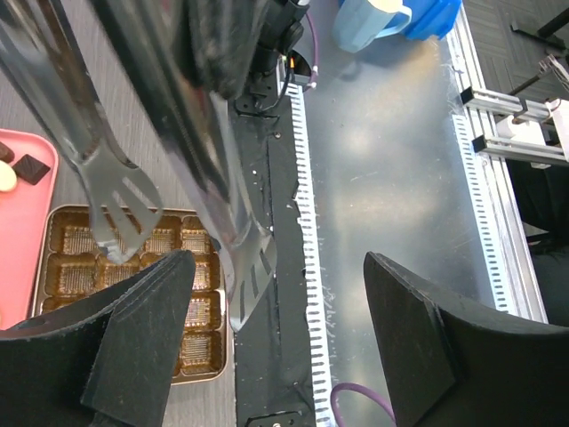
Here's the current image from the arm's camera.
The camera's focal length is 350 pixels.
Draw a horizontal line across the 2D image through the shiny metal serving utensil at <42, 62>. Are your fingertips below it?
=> yes
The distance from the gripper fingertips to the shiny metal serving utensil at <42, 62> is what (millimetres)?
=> 103 millimeters
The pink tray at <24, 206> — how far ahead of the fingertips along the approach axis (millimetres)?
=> 174 millimeters
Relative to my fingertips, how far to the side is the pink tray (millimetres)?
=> 285 millimeters to the left
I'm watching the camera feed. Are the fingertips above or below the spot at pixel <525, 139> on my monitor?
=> below
